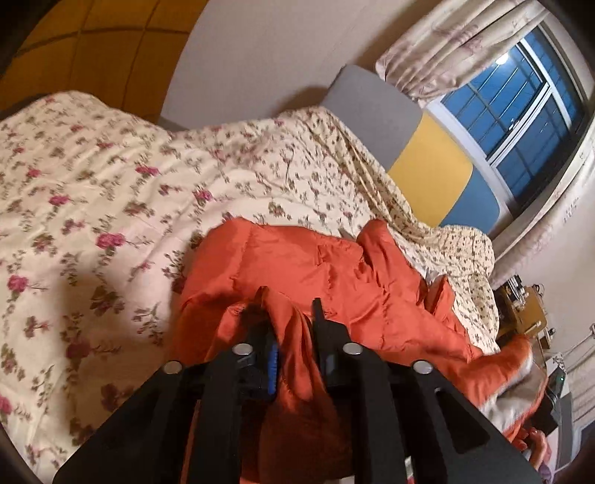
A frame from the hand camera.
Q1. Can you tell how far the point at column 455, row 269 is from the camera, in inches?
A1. About 38.1 in from the camera.

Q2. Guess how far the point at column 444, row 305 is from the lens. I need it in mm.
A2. It's 296 mm away.

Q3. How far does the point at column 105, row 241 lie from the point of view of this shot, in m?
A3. Around 0.158 m.

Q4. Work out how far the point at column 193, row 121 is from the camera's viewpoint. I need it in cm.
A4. About 118.8 cm.

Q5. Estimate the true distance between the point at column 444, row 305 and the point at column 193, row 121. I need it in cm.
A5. Roughly 154.2 cm in a straight line.

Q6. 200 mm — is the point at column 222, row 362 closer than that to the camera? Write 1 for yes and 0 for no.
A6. 1

